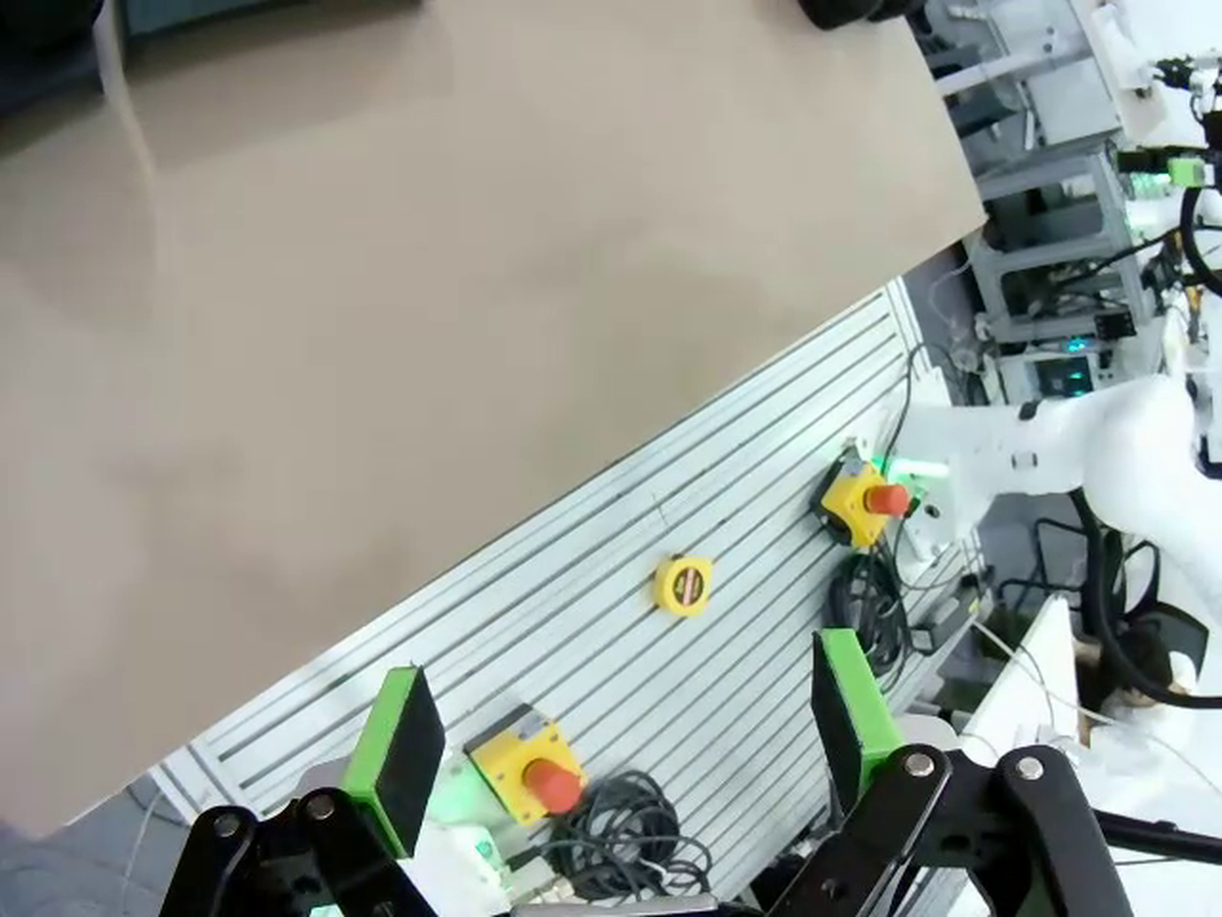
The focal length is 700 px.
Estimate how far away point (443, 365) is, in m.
0.431
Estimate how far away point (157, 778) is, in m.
0.438
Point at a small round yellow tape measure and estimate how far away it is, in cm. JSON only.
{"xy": [684, 577], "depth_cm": 69.2}
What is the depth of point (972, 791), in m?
0.091
